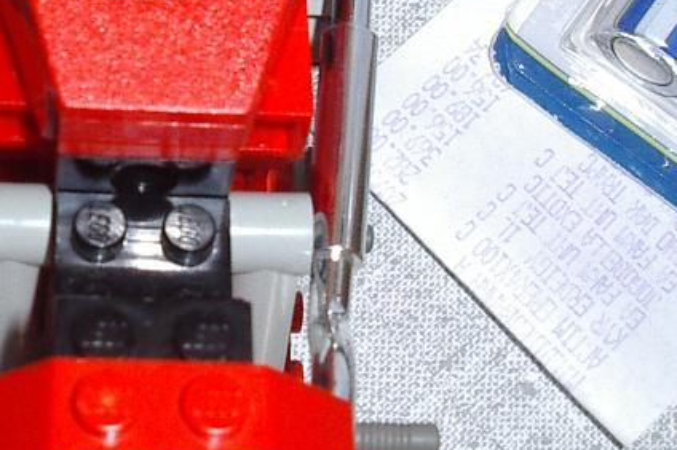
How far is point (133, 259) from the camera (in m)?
0.15
